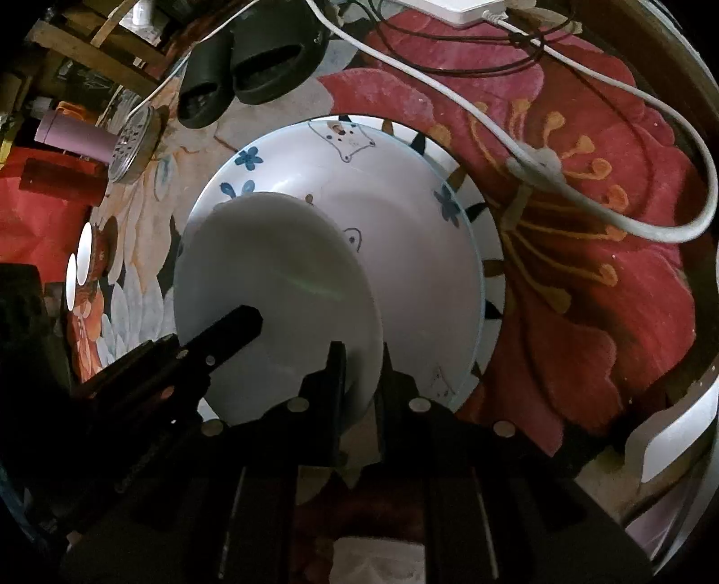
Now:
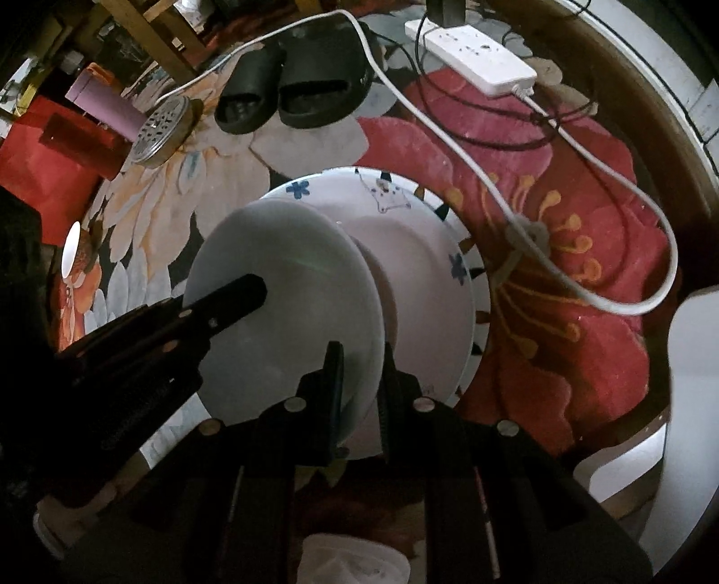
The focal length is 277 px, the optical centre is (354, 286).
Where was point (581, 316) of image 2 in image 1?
[615, 254]
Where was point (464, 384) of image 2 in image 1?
[482, 358]
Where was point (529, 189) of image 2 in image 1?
[526, 113]
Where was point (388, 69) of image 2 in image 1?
[343, 24]
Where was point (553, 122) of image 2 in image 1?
[536, 41]
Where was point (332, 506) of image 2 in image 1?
[355, 507]
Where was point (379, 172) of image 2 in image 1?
[335, 117]
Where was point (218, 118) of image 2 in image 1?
[180, 117]
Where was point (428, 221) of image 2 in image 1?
[404, 159]
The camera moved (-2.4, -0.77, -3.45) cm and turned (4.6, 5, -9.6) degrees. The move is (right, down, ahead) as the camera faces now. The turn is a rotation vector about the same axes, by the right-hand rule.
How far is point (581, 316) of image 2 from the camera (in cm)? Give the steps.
Match in image 1: (615, 254)
Lens distortion: too large to triangulate
Depth ≈ 18.1 cm
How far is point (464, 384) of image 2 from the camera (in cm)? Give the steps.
Match in image 1: (482, 358)
Lens distortion: too large to triangulate
Depth ≈ 14.0 cm
